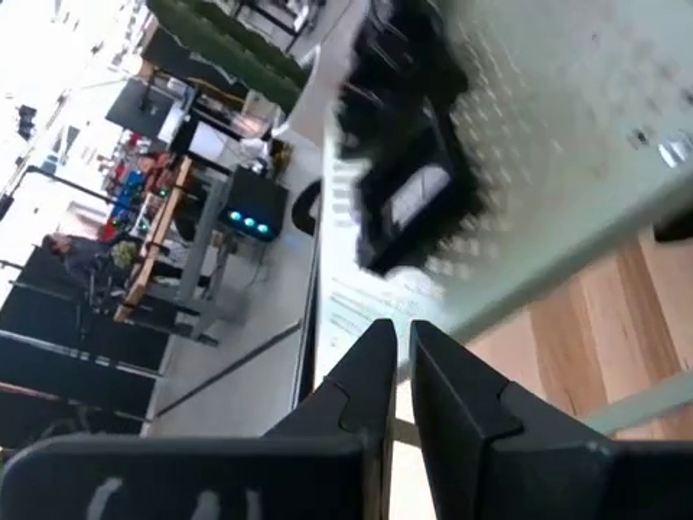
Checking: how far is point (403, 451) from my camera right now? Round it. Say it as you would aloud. Forty-two centimetres.
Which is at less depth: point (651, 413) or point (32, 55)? Point (651, 413).
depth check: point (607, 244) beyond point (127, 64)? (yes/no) No.
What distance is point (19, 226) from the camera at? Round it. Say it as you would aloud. Three hundred eighty-one centimetres.
